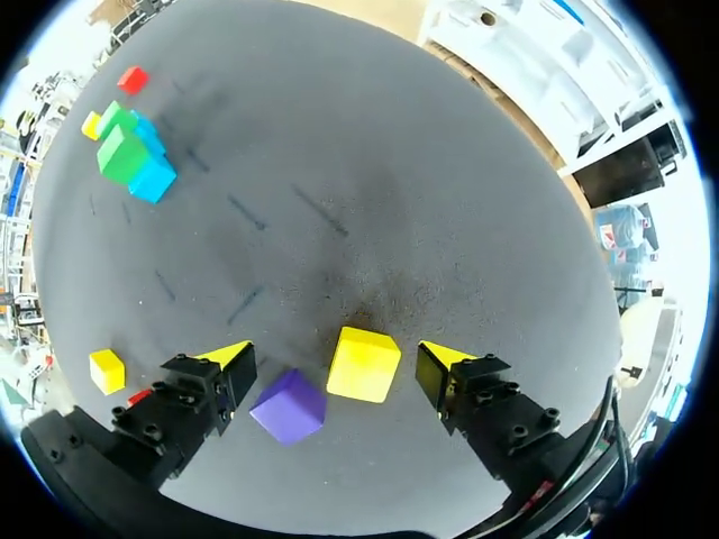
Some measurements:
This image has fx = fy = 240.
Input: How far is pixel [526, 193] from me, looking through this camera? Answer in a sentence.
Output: Its depth is about 13.8 centimetres.
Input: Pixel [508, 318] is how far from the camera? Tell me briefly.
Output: 13.4 centimetres.
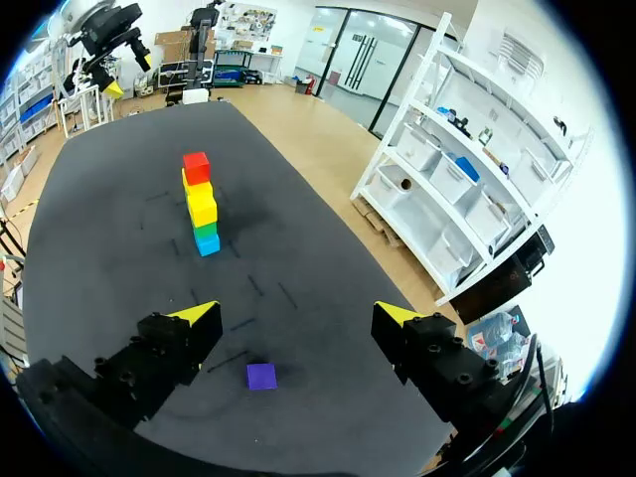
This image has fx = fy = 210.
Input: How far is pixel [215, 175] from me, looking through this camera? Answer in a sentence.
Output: Its depth is about 39.4 centimetres.
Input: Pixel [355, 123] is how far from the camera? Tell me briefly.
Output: 305.8 centimetres.
